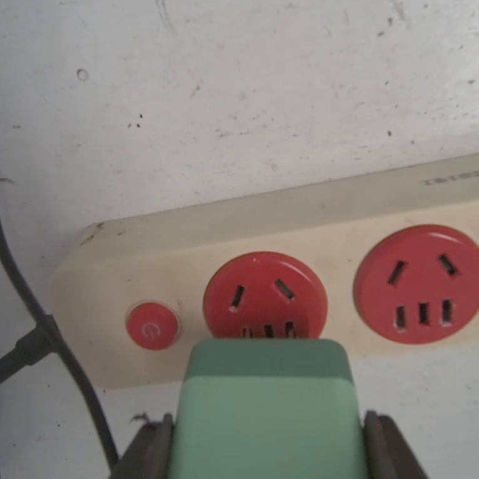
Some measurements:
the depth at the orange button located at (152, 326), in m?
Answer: 0.127 m
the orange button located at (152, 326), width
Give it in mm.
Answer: 16 mm
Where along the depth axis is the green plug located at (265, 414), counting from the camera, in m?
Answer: 0.085 m
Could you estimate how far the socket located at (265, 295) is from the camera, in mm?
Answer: 120 mm
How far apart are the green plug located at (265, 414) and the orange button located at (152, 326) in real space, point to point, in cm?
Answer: 5.1 cm
